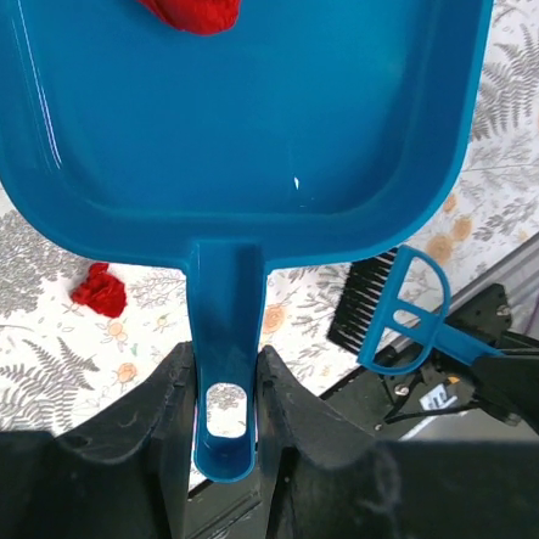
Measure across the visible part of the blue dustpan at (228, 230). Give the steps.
Actual span ≈ 12.7 cm
Endpoints: (228, 32), (228, 479)
Apparent span = 479 - 32 = 447 px
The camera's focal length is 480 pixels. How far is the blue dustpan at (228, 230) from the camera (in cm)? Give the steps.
Depth = focal length * actual span / apparent span = 480 * 12.7 / 447 = 13.6 cm
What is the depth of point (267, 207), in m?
0.137
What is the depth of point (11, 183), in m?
0.116
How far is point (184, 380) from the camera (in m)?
0.106
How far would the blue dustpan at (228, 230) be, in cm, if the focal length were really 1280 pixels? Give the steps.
Depth = focal length * actual span / apparent span = 1280 * 12.7 / 447 = 36.4 cm
